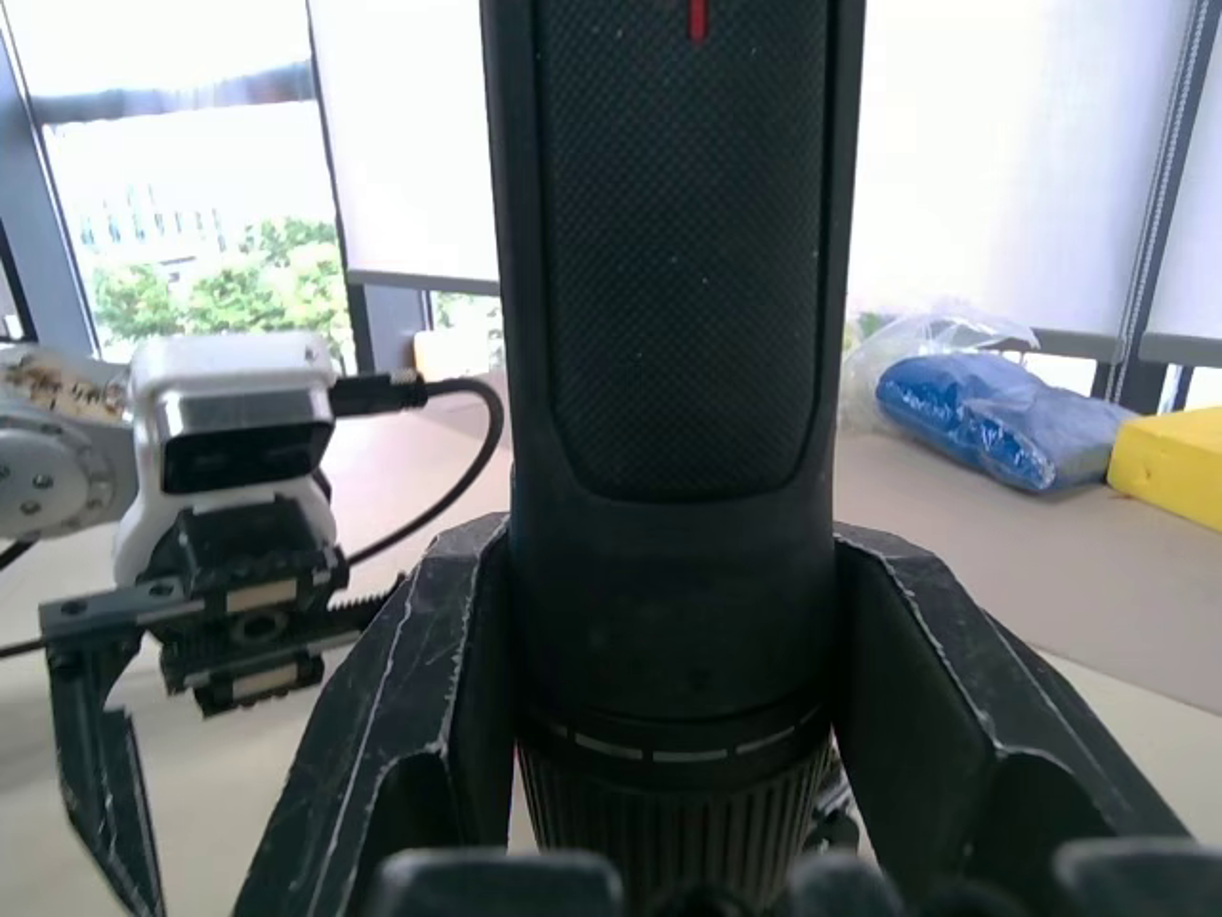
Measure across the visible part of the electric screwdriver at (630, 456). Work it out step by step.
Actual size ~ 3.0 cm
Edges: (516, 456), (831, 456)
Size in the image = 831 - 516 = 315 px
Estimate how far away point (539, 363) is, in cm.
6.6
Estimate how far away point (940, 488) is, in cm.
49.8
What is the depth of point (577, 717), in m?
0.076
